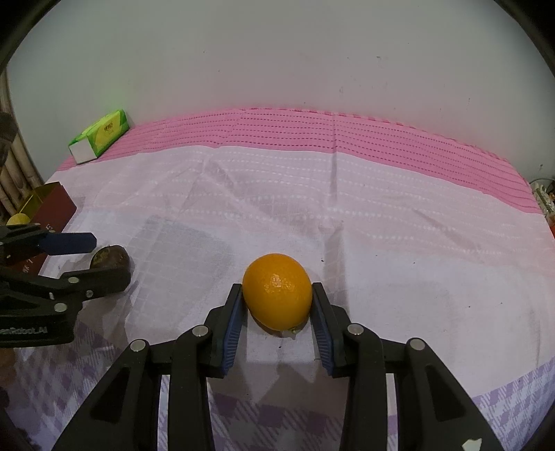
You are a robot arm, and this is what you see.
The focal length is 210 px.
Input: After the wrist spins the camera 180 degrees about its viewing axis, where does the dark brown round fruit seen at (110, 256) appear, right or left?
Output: Right.
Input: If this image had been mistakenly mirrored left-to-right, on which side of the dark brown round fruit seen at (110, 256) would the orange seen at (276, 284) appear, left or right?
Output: Left.
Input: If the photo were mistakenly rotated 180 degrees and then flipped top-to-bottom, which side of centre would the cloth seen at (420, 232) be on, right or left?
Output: Left.
